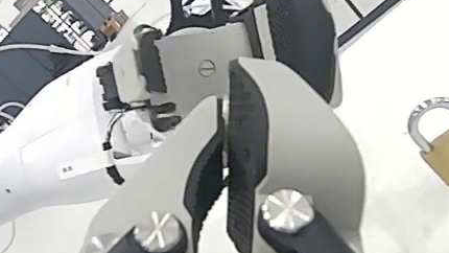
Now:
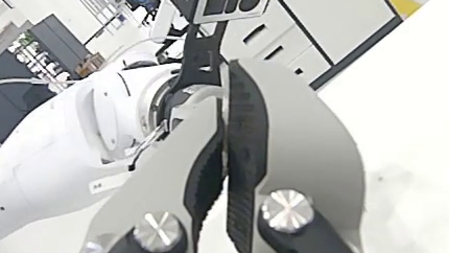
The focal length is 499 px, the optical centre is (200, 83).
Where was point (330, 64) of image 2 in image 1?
[359, 16]
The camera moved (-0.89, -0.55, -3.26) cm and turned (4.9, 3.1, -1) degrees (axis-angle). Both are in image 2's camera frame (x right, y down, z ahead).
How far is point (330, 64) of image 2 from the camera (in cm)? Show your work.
Match in image 1: (359, 16)
Lens distortion: small
With the camera's turn undone = (359, 16) rotated by (-4.9, -3.1, 1) degrees = (329, 62)
Shift in y = 62 - 64 = -2 px, too small to triangulate
Depth ≈ 239.0 cm
